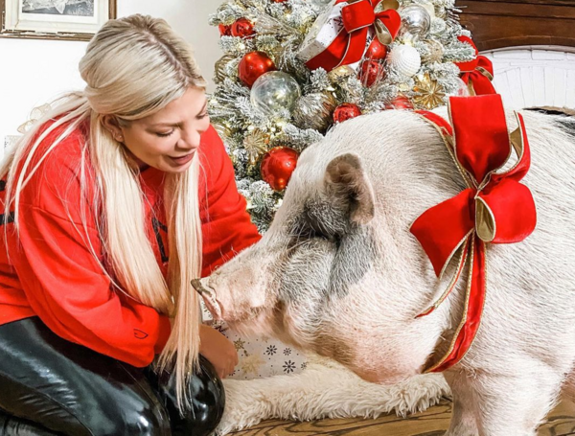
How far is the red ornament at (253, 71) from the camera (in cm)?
155.9
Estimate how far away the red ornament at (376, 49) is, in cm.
147.2
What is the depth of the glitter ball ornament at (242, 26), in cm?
159.4
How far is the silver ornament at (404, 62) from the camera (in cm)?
146.4
